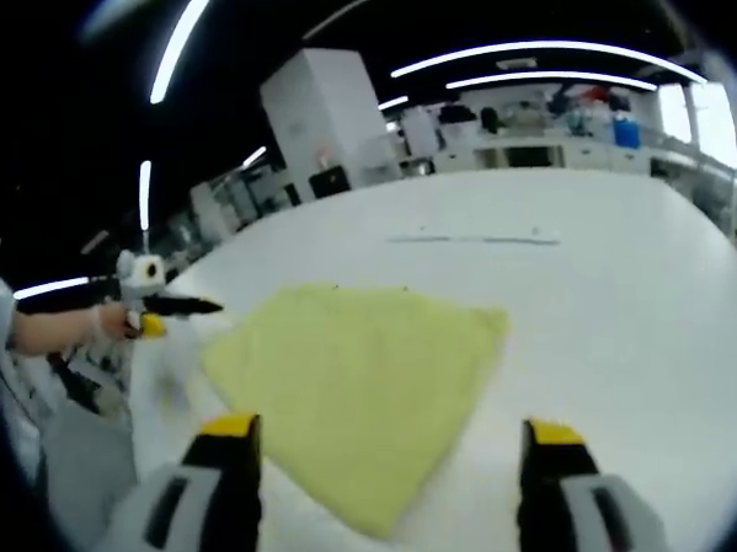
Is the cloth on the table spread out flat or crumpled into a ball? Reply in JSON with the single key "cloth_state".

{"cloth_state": "spread out flat"}

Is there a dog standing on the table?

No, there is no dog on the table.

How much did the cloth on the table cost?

The photo can't tell us what the cloth cost.

How far is pixel [176, 226] from the white pillar near [326, 117]?

Approximately 4.12 meters.

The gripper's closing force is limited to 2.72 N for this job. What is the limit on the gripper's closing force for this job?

2.72 N

